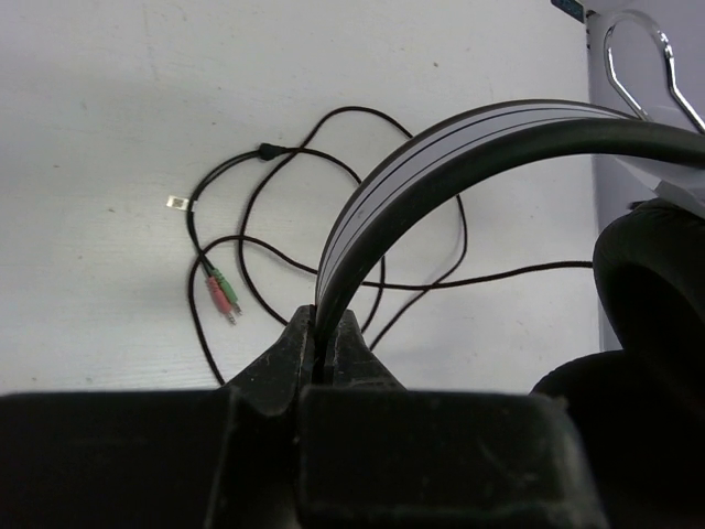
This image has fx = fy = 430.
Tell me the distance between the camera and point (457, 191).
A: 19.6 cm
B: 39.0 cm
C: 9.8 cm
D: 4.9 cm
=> C
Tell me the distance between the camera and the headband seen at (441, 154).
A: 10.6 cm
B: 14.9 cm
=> A
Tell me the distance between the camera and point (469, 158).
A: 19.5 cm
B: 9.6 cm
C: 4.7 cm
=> B
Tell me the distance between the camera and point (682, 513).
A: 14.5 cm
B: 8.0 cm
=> A
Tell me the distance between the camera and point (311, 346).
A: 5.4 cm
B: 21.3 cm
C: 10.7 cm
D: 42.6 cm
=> C
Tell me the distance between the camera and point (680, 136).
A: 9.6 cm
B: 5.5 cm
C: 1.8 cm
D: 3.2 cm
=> A
